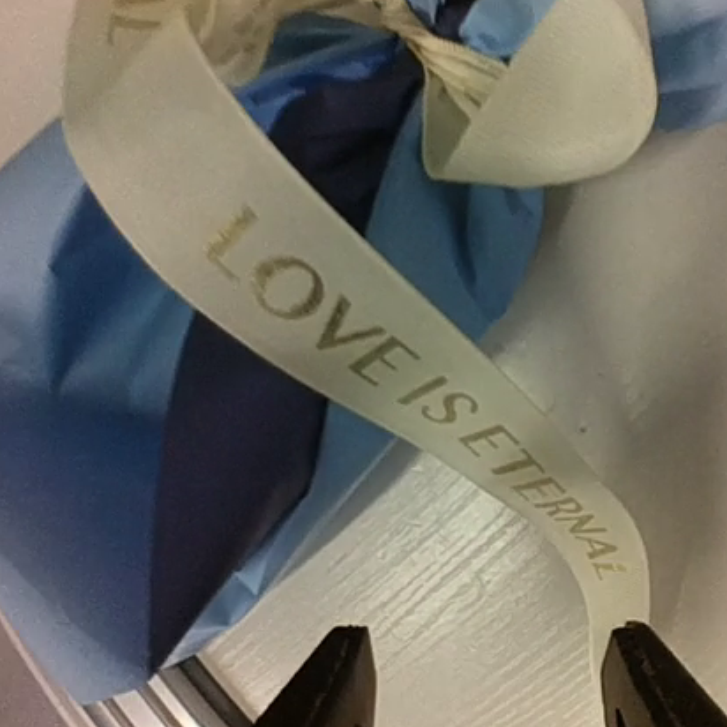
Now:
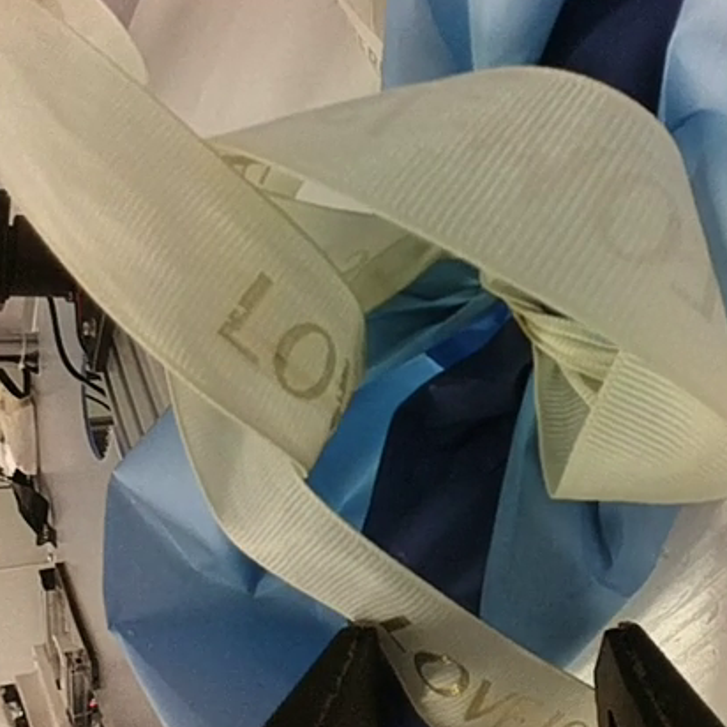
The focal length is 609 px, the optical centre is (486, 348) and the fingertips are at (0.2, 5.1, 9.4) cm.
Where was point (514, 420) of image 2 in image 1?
[393, 140]
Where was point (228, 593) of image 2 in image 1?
[28, 392]
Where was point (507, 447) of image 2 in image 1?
[382, 167]
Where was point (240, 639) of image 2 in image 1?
[43, 434]
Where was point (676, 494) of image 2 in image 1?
[562, 167]
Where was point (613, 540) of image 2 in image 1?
[478, 253]
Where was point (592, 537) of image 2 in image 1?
[457, 253]
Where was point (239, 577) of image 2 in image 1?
[44, 370]
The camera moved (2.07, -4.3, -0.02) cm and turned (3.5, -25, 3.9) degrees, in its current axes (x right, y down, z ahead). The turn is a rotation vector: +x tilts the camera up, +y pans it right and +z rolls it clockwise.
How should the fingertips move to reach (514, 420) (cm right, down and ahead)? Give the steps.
In image 1: (393, 140)
Lens distortion: small
Corrected for the turn = (393, 140) rotated by (-3.5, 25, -3.9) degrees = (650, 174)
Shift in y = 174 - 420 = -246 px
Pixels from centre = 174 - 348 = -174 px
Depth = (focal length × move down - pixels from centre × move ahead) / shift = (609 × (-4.3) - (-174) × (-0.02)) / (-246) = (-2618.7 - 3.48) / (-246) = -2622.18 / (-246) = 10.7 cm
Right of the camera = (x - centre x) × depth / focal length = (514 - 486) × 10.7 / 609 = 0.5 cm
Down from the camera = (y - centre y) × depth / focal length = (420 - 348) × 10.7 / 609 = 1.3 cm
Offset = (right, down, depth) - fingertips = (0.5, 1.3, 10.7) - (0.2, 5.1, 9.4) = (0.3, -3.8, 1.3) cm
Would closing now pinch that exact spot? no
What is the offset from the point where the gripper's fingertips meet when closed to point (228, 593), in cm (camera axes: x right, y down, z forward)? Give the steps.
In image 1: (28, 392)
Lens distortion: too large to triangulate
Depth ≈ 15.2 cm
Right of the camera ≈ -7.3 cm
Down from the camera ≈ 6.9 cm
Offset = (right, down, depth) - fingertips = (-7.3, 6.9, 15.2) - (0.2, 5.1, 9.4) = (-7.5, 1.8, 5.8) cm
Would closing now pinch that exact spot? no
